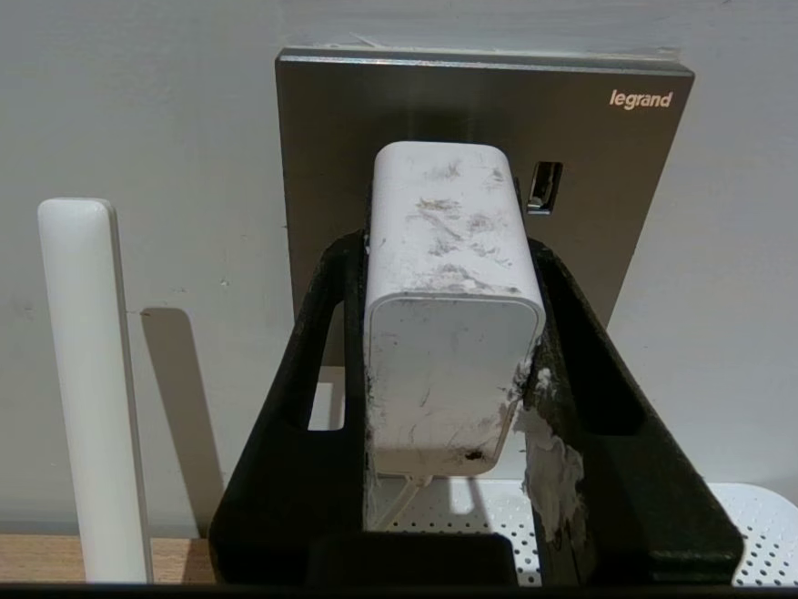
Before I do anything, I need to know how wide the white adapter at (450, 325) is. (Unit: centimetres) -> About 3.0 cm
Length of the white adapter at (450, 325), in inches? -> About 2.7 in
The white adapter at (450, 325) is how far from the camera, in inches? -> About 4.0 in
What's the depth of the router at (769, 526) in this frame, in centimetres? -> About 20.7 cm
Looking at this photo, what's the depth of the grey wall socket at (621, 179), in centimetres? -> About 13.9 cm
